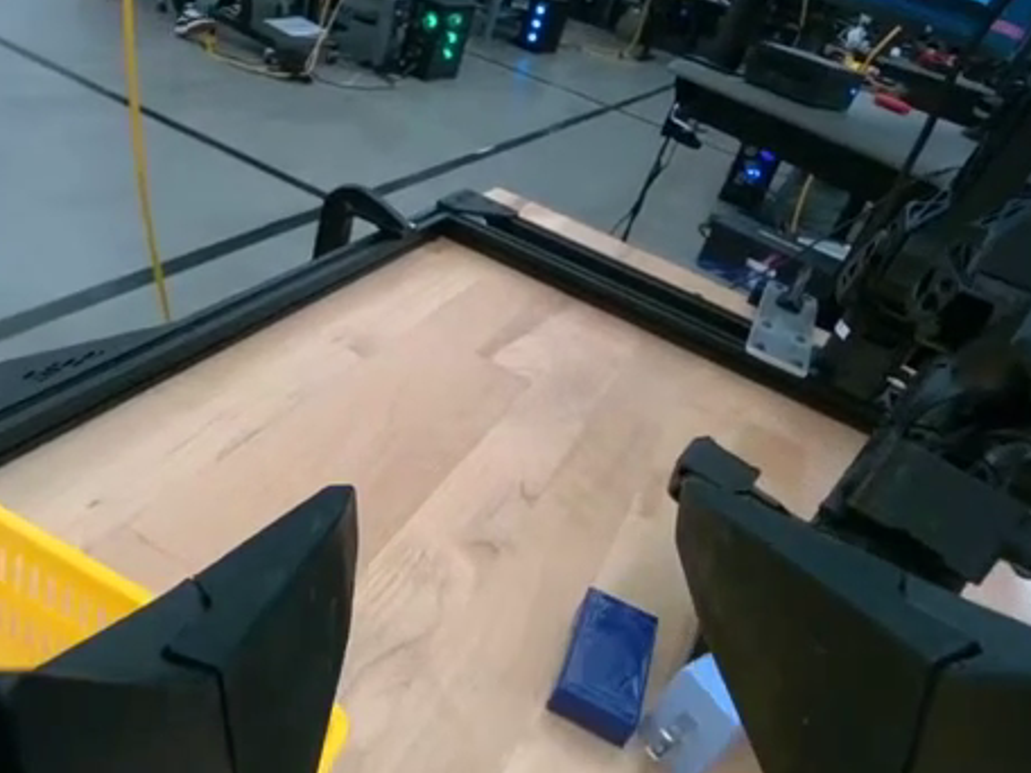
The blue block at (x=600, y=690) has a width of three centimetres.
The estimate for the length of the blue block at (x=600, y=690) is six centimetres.
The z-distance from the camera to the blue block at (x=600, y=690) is twenty-nine centimetres.
